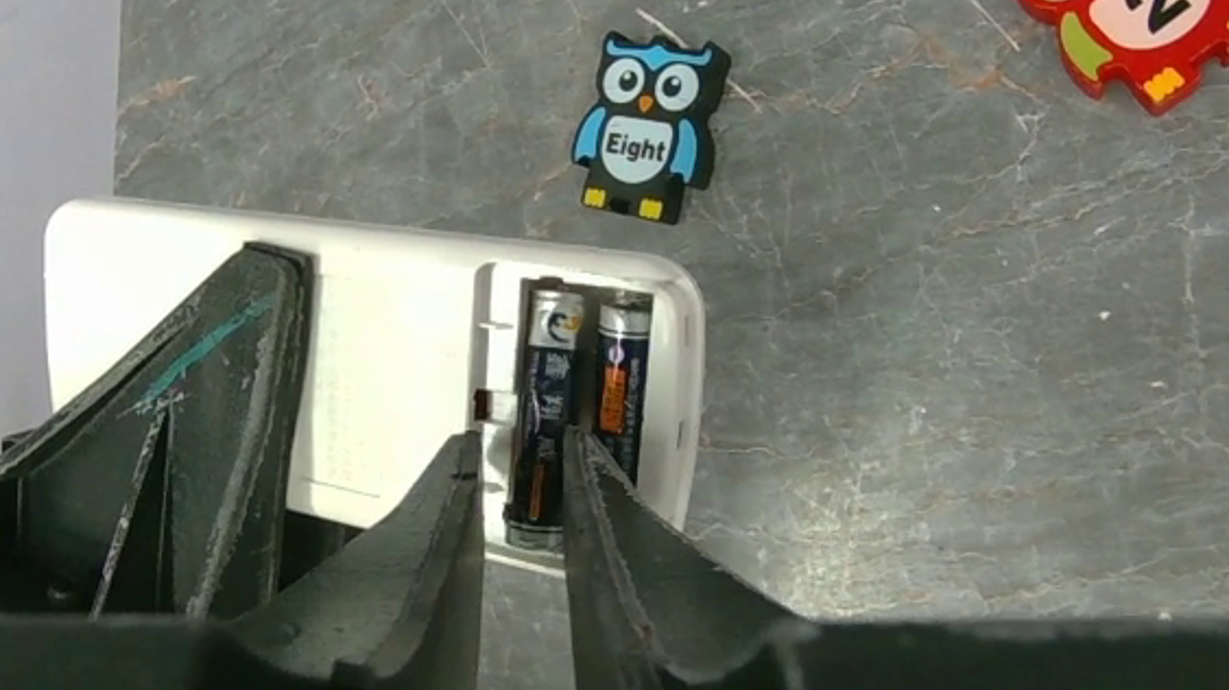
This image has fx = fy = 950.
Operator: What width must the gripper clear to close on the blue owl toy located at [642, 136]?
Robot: 5.2 cm wide.
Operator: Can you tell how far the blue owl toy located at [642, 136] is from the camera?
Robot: Looks like 36.5 cm.
